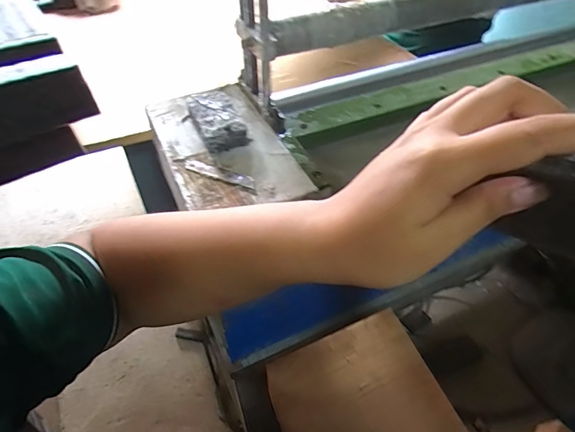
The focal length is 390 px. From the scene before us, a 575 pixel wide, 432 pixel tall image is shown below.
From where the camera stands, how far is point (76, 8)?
1069 millimetres

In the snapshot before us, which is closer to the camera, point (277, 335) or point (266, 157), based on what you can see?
point (266, 157)

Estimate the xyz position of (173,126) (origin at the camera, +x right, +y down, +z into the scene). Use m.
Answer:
(-0.163, -0.128, 0.559)

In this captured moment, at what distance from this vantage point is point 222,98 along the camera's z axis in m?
0.55

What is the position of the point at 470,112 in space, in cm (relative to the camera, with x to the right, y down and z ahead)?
(9.5, -5.4, 20.4)

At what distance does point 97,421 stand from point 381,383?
79.2 centimetres

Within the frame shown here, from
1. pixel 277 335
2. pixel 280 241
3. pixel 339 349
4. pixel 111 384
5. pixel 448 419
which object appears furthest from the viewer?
pixel 111 384

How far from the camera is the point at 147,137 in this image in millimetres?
696

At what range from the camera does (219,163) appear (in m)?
0.49

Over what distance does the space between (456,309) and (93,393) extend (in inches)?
46.32

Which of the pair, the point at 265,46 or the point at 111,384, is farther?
the point at 111,384

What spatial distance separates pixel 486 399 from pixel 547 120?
116.9cm

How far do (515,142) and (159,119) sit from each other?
1.634ft

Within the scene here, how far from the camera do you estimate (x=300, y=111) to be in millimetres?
600

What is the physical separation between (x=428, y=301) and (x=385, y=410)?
1.591 ft

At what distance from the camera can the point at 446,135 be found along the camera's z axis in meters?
0.20

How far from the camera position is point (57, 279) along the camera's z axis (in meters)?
0.29

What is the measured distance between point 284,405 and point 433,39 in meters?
1.13

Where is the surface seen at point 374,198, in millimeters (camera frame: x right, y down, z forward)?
(46, -9, 208)

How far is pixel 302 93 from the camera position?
0.63m

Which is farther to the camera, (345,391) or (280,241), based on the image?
(345,391)

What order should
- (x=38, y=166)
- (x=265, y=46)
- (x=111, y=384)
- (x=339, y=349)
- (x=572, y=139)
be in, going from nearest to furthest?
(x=572, y=139) < (x=265, y=46) < (x=38, y=166) < (x=339, y=349) < (x=111, y=384)

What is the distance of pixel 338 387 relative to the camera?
997mm
